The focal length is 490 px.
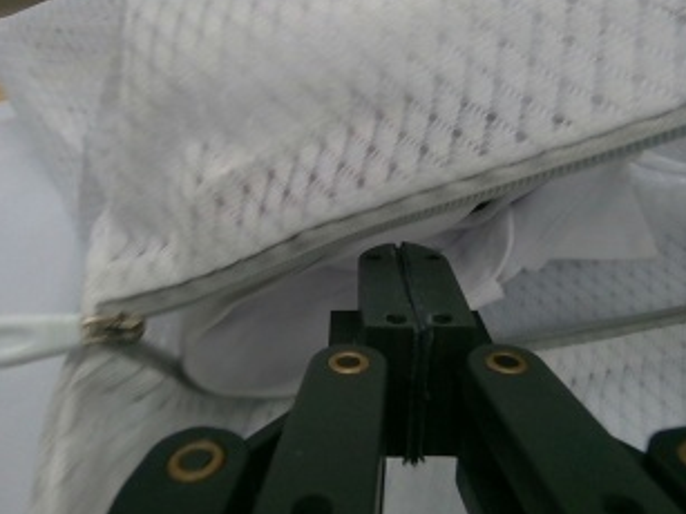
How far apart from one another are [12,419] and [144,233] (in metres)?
0.090

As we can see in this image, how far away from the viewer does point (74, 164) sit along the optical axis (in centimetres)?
20.4

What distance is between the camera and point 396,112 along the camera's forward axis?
0.084 metres

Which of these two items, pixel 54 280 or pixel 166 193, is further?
pixel 54 280

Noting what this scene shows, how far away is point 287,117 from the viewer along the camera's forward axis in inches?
3.88

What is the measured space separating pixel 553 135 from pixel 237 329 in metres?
0.080

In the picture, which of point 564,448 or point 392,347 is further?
point 392,347

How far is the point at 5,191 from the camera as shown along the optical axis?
213 millimetres

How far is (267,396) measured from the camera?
0.124m

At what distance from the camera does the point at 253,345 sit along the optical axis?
0.398 feet

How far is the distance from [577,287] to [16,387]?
182mm

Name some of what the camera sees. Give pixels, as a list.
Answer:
- white cloth (322, 313)
- open zipper (434, 208)

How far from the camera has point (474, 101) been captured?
0.271 ft

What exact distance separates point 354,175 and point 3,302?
15.2 centimetres

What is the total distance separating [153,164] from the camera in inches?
3.89

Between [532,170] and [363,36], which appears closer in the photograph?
[532,170]

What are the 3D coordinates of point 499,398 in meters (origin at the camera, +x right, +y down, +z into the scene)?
(0.020, 0.018, 0.061)

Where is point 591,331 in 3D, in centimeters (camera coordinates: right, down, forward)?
(7.8, 2.4, 15.1)
